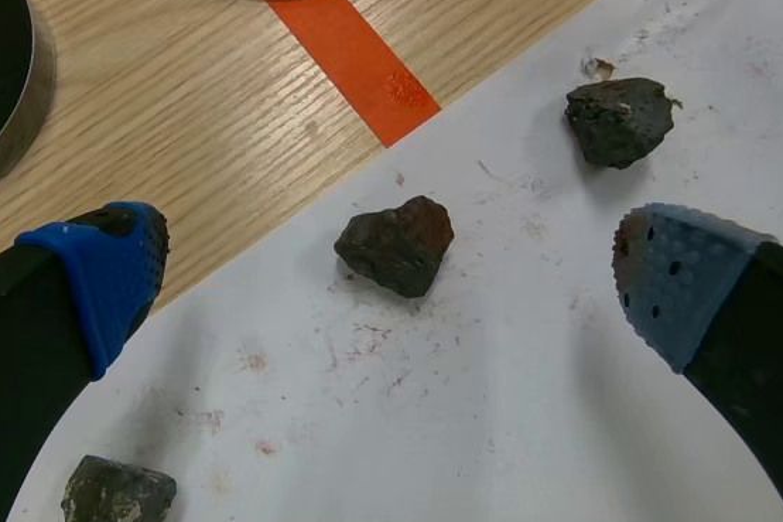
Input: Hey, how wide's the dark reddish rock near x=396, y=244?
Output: About 2.4 centimeters.
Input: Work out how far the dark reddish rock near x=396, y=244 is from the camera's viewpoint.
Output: About 13.2 centimeters.
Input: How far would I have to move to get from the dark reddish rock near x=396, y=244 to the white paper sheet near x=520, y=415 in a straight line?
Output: About 5.4 centimeters.
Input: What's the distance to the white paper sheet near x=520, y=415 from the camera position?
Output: About 13.9 centimeters.
